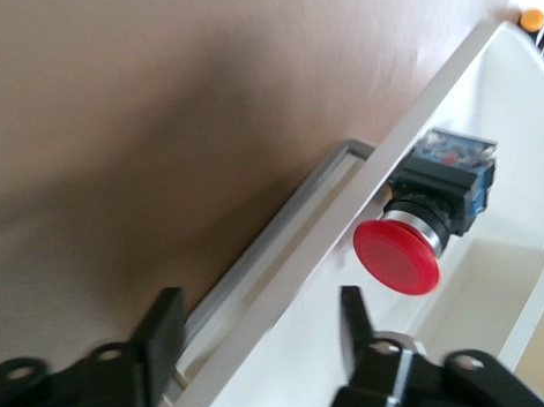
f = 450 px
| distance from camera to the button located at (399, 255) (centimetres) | 19.7 |
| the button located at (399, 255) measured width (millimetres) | 42 |
